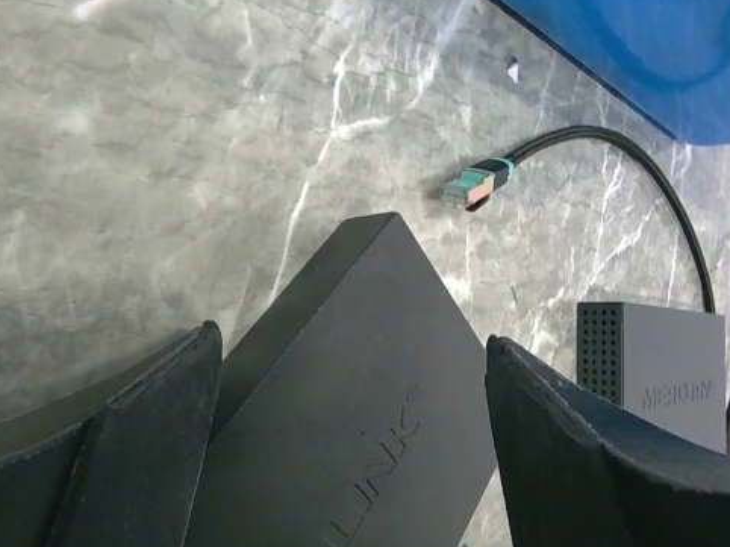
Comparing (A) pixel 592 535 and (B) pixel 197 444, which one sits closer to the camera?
(A) pixel 592 535

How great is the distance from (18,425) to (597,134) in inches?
12.59

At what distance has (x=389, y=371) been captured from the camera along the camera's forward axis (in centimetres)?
17.9

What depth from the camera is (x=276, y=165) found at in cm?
18.6

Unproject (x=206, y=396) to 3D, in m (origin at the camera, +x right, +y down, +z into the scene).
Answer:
(-0.037, 0.028, 0.138)

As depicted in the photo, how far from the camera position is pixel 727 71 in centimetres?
29.2

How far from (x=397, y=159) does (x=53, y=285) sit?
12.7cm

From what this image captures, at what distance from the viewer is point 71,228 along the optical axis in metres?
0.144

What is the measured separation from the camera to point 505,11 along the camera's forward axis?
0.277m

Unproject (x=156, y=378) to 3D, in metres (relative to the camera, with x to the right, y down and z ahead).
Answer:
(-0.038, 0.019, 0.109)

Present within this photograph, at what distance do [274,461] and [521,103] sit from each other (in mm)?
209

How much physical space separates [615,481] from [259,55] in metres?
0.159

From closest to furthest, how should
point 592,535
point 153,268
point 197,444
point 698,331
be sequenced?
point 592,535 → point 197,444 → point 153,268 → point 698,331

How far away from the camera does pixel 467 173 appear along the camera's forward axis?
240 mm

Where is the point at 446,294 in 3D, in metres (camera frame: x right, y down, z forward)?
(0.027, 0.007, 0.197)

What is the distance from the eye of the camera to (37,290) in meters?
0.139

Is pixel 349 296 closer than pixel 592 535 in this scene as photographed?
No

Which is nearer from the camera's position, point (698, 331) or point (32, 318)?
point (32, 318)

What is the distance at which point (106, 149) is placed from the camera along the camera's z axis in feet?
0.495

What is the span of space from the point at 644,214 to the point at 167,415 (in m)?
0.347

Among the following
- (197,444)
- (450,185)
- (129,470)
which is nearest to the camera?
(129,470)

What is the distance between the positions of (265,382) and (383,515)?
5.9 cm

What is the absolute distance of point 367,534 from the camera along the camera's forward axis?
0.170 m
